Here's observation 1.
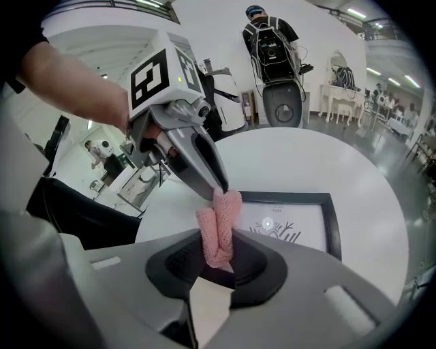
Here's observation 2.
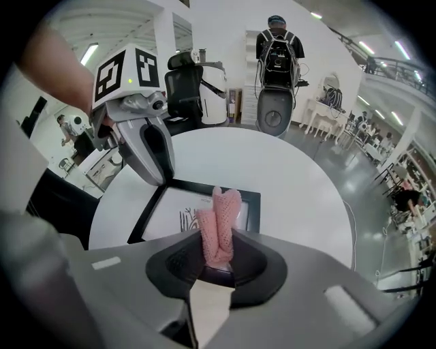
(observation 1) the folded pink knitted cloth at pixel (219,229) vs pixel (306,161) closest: the folded pink knitted cloth at pixel (219,229)
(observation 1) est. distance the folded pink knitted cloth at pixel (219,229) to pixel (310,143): 26.4 cm
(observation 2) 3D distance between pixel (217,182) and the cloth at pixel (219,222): 10.0 cm
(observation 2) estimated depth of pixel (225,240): 8.3 cm
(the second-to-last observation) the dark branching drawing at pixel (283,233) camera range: 10.0 cm
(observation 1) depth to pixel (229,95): 110.0 cm
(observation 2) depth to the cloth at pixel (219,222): 8.3 cm
